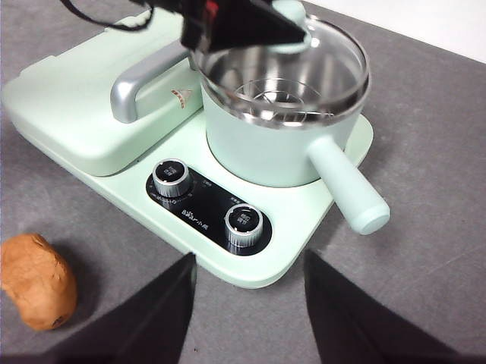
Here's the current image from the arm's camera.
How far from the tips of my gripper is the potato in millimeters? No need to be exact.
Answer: Approximately 242 millimetres
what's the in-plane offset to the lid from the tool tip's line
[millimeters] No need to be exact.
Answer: 23 millimetres right / 32 millimetres up
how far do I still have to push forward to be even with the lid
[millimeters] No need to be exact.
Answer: Approximately 277 millimetres
